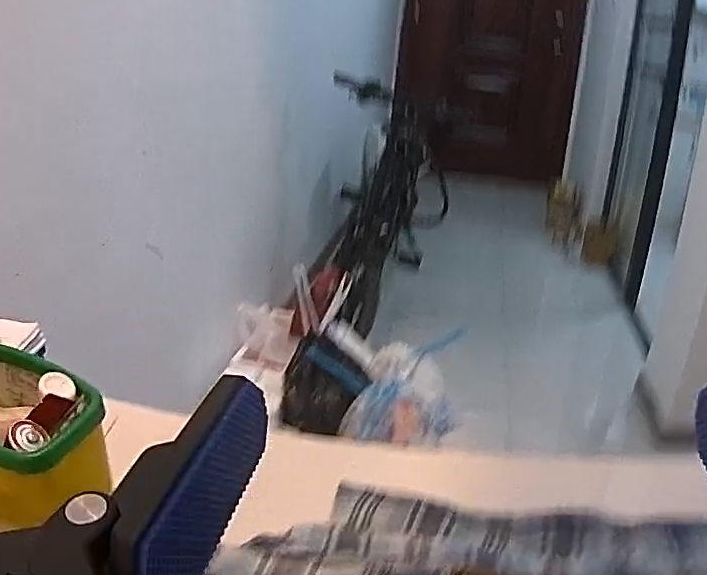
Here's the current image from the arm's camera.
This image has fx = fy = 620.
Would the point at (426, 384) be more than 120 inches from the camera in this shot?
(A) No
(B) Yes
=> (A) No
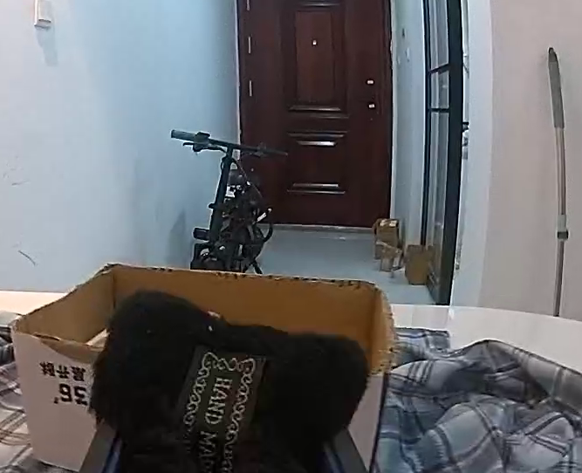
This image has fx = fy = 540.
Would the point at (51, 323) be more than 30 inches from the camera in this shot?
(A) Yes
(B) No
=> (B) No
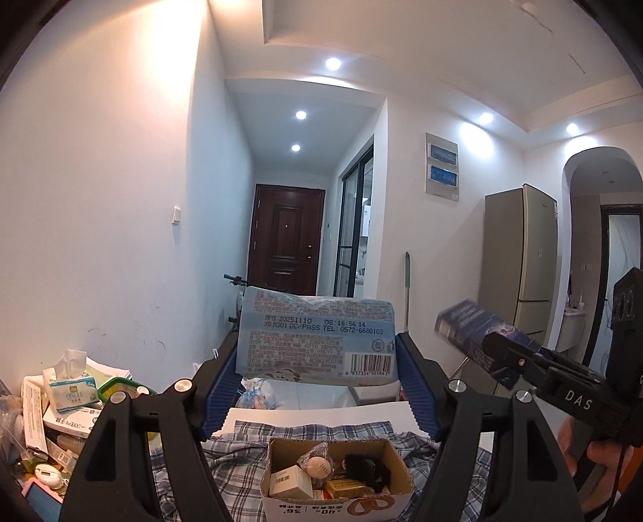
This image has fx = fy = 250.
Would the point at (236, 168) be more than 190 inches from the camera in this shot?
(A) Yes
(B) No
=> (B) No
